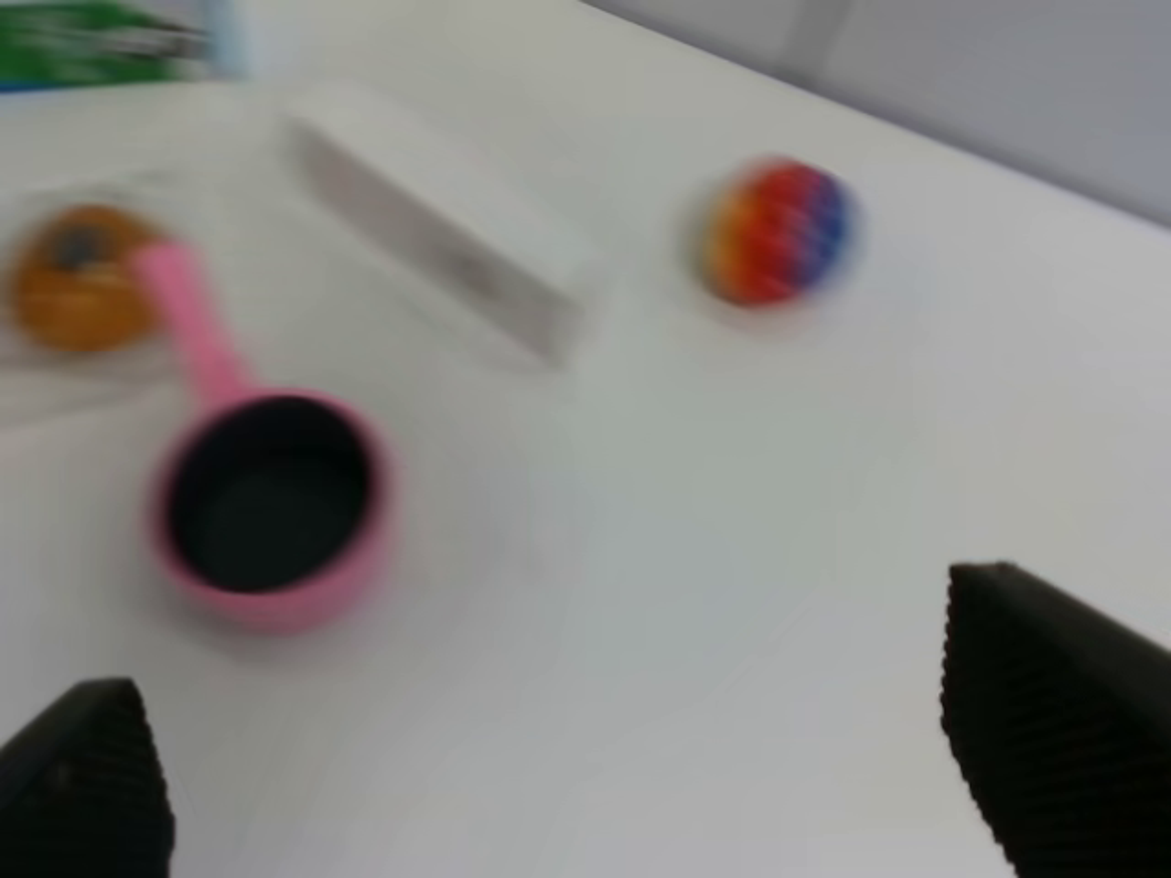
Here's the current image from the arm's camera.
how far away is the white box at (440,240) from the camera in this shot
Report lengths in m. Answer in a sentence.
In this image, the depth of the white box at (440,240) is roughly 0.459 meters.

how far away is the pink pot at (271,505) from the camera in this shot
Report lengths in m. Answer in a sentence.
In this image, the depth of the pink pot at (271,505) is roughly 0.431 meters.

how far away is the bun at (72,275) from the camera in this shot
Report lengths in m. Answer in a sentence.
In this image, the depth of the bun at (72,275) is roughly 0.438 meters.

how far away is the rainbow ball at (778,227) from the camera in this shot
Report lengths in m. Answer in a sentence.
In this image, the depth of the rainbow ball at (778,227) is roughly 0.465 meters.

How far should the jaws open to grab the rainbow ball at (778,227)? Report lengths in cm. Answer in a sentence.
The true width of the rainbow ball at (778,227) is 5.8 centimeters.

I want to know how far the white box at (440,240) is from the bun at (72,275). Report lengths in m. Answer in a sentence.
From the white box at (440,240) to the bun at (72,275) it is 0.144 meters.

